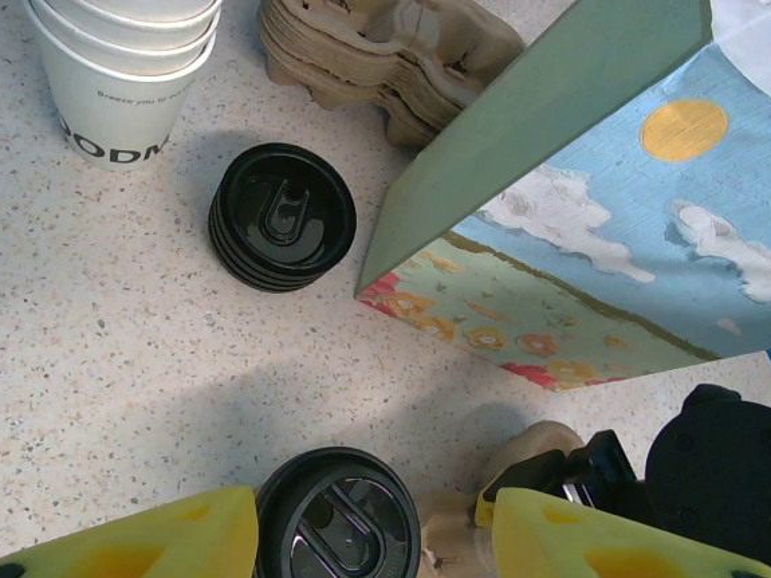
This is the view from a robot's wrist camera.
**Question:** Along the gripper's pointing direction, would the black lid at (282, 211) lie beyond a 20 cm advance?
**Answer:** yes

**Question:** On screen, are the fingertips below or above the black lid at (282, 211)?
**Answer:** below

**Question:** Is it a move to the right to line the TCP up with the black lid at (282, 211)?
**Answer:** no

